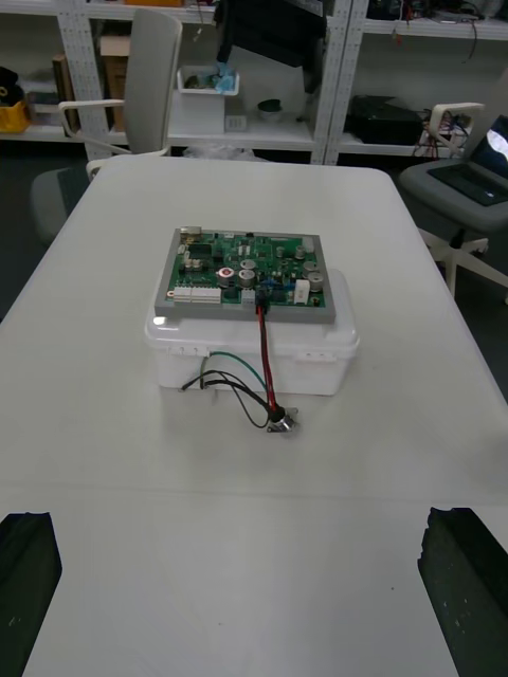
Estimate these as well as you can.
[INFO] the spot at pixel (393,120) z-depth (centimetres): 267.6
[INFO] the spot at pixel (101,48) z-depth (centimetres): 218.6
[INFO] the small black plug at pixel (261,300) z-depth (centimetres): 44.0
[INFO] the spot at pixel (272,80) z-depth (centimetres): 283.5
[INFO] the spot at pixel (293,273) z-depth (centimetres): 49.4
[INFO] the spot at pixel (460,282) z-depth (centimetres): 187.1
